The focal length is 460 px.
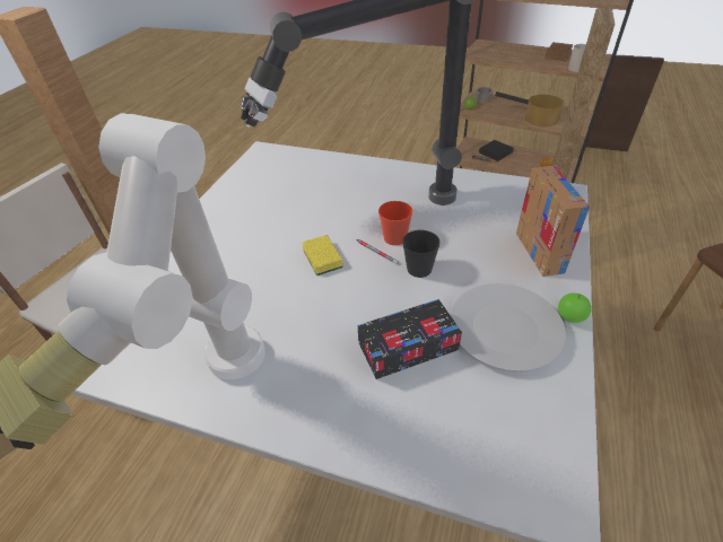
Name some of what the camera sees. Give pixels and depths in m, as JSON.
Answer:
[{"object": "box", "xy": [408, 338], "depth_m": 0.894}, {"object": "cup", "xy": [394, 227], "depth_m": 1.133}, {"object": "plate", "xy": [508, 326], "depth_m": 0.975}]

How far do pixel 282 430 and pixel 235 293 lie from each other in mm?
265

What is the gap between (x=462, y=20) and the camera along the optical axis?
98.5 centimetres

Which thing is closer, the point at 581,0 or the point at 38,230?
the point at 38,230

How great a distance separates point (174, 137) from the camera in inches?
22.95

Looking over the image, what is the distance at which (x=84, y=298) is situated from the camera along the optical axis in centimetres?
50.1

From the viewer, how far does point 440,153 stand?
3.947ft

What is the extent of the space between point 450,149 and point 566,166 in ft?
3.02

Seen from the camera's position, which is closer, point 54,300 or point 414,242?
point 414,242

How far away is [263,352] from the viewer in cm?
94.0

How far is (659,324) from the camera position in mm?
2045

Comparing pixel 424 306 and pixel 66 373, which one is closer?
pixel 66 373

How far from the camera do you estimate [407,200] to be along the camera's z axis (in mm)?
1329

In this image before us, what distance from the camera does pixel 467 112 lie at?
2451mm

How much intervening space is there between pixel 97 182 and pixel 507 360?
164.3cm

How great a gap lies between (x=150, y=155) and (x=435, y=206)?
87.5 centimetres

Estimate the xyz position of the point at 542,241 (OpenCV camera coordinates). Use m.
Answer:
(0.419, -0.069, 1.060)

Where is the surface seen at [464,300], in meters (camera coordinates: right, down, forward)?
(0.230, 0.066, 1.018)
